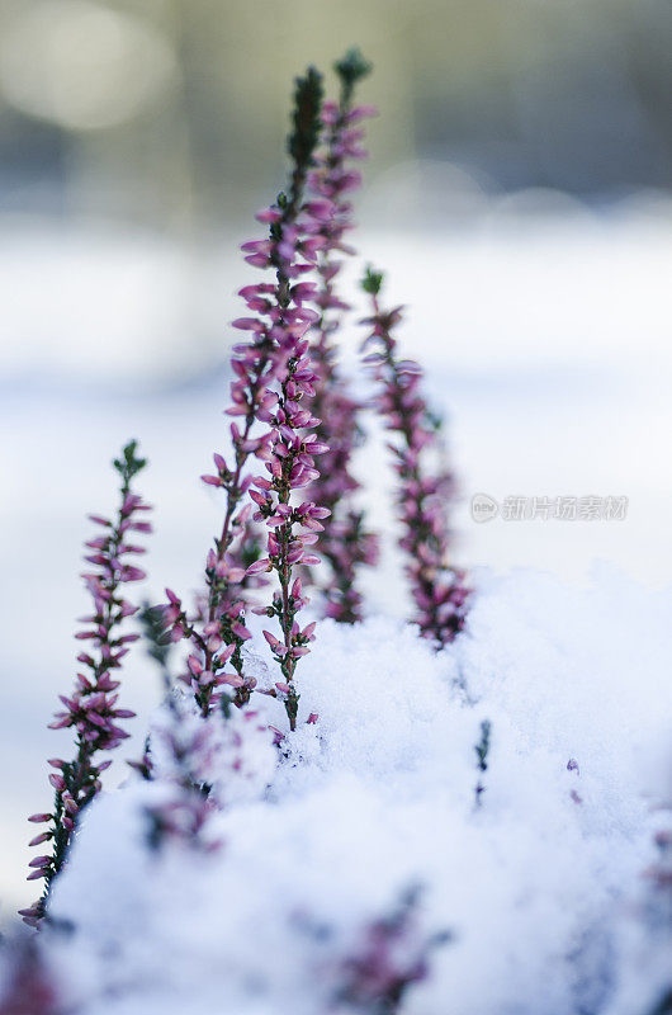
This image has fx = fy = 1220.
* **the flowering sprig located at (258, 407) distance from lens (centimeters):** 22.6
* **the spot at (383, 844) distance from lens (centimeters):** 19.7
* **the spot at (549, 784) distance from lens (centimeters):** 22.7
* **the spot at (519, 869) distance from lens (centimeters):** 20.3
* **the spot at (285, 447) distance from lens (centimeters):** 23.6
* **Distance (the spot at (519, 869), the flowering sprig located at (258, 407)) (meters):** 0.093
